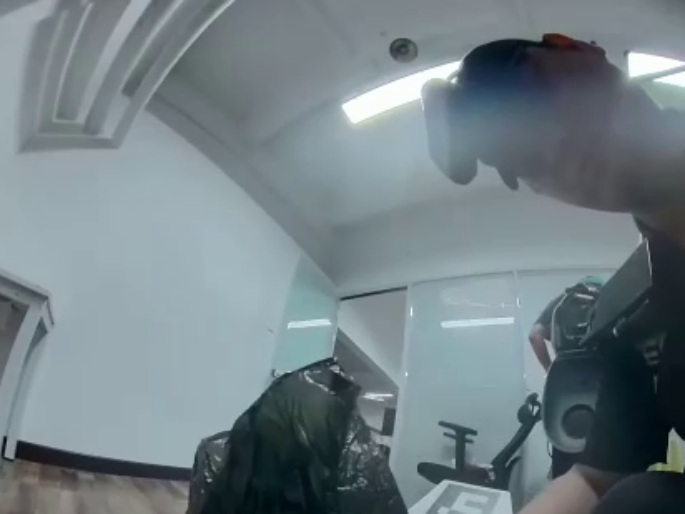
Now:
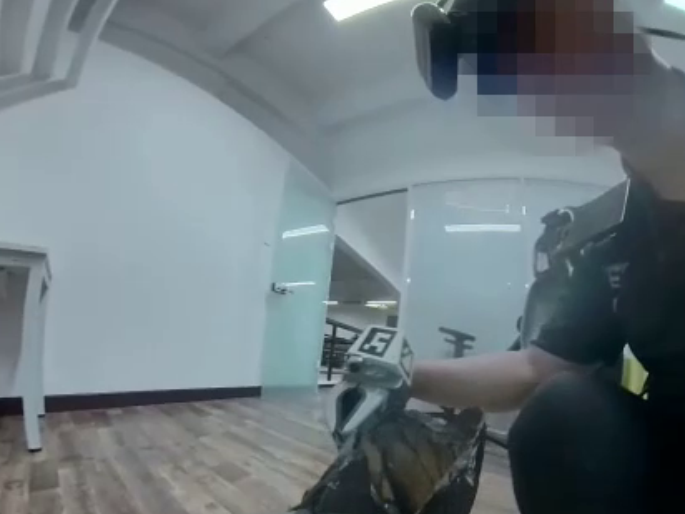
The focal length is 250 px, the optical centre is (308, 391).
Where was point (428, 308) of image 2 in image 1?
[426, 403]
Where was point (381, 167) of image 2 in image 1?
[383, 267]
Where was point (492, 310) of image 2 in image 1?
[490, 403]
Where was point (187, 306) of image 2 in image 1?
[183, 381]
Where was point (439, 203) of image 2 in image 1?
[436, 301]
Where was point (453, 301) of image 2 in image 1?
[451, 396]
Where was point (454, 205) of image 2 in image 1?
[451, 302]
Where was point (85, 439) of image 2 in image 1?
[44, 499]
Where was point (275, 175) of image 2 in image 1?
[285, 267]
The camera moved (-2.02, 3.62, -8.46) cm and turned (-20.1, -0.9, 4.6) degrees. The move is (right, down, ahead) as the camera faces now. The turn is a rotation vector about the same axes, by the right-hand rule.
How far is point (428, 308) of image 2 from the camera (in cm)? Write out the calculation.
In image 1: (426, 403)
Lens distortion: too large to triangulate
Estimated depth ~ 225.7 cm
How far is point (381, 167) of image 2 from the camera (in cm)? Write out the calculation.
In image 1: (383, 267)
Lens distortion: too large to triangulate
Estimated depth ~ 223.6 cm
